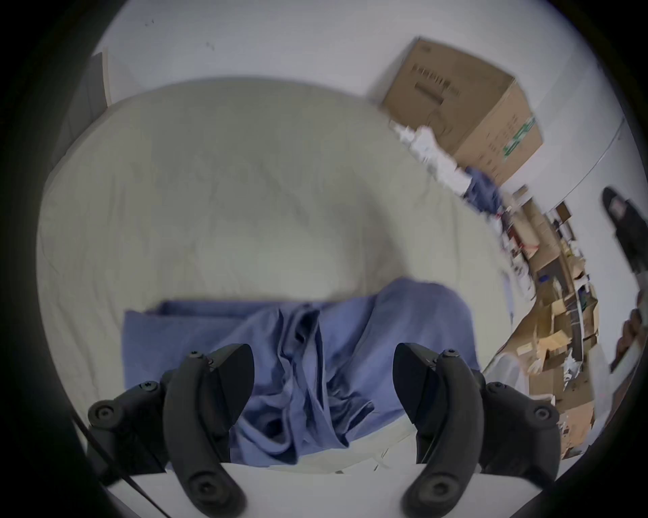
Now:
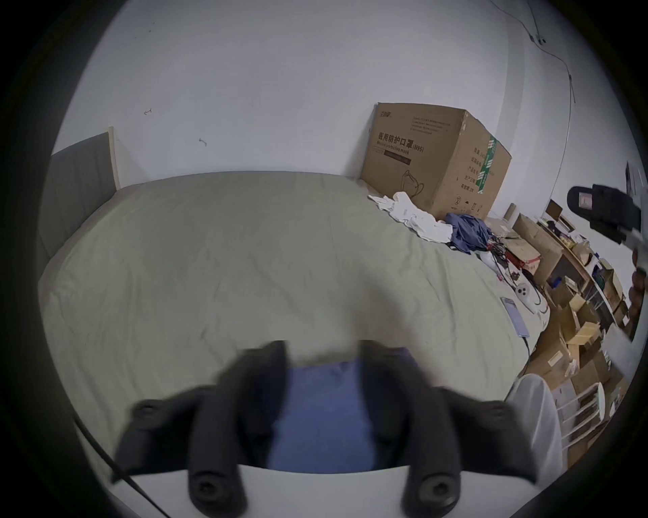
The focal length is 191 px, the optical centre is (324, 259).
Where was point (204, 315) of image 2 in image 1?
[194, 224]
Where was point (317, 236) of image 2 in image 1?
[332, 149]
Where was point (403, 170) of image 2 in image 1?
[433, 108]
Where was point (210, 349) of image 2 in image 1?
[198, 264]
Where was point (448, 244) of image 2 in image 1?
[462, 196]
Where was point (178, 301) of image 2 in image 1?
[165, 210]
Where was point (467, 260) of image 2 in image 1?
[478, 218]
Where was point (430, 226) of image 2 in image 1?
[450, 170]
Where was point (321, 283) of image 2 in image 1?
[332, 199]
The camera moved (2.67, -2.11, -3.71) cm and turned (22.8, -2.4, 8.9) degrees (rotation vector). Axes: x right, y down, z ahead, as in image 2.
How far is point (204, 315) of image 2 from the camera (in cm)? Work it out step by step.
Same point in image 1: (194, 224)
Lens distortion: too large to triangulate
Estimated depth ≈ 24.9 cm
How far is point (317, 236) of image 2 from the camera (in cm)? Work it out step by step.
Same point in image 1: (332, 149)
Lens distortion: too large to triangulate
Estimated depth ≈ 47.7 cm
